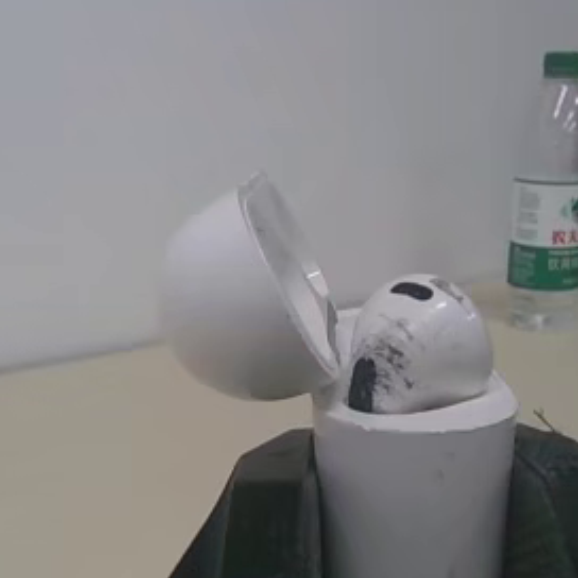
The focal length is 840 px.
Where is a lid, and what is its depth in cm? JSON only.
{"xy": [247, 315], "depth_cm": 7.4}
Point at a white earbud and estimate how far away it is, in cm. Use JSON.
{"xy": [423, 343], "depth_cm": 7.8}
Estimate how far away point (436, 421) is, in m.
0.08
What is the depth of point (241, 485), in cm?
7.8
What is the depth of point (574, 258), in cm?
74.1
